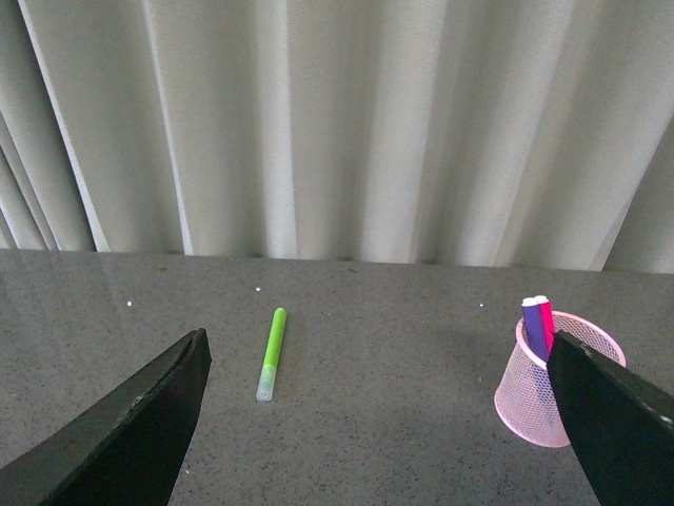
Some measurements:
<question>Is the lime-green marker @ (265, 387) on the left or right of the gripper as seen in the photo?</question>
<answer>left</answer>
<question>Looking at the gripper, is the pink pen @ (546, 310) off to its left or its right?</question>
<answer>right</answer>
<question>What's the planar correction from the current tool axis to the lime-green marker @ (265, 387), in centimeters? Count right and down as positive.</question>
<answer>-8.2, 26.3</answer>
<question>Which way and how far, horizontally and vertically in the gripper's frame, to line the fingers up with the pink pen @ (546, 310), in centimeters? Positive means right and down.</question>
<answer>17.7, 15.6</answer>
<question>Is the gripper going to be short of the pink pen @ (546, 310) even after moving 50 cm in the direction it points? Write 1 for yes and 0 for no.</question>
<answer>0</answer>
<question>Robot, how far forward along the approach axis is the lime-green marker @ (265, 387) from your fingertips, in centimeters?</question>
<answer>23.3</answer>
